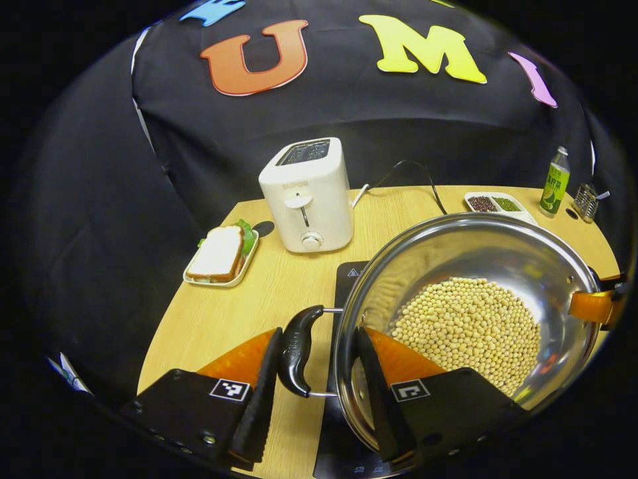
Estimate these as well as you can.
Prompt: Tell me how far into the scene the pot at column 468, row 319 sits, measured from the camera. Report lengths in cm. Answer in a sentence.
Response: The distance between the lens and the pot at column 468, row 319 is 16.1cm.

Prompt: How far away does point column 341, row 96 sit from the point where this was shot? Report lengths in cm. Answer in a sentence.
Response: The distance from the camera to point column 341, row 96 is 39.0cm.

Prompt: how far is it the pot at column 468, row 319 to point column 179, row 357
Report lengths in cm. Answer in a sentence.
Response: The pot at column 468, row 319 and point column 179, row 357 are 35.9cm apart.

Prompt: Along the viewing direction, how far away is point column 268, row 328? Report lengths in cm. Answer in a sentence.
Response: From where the picture was taken, point column 268, row 328 is about 23.5cm away.

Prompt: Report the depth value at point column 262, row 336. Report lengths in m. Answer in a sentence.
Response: The distance from the camera to point column 262, row 336 is 0.127m.

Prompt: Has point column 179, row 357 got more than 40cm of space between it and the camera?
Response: no

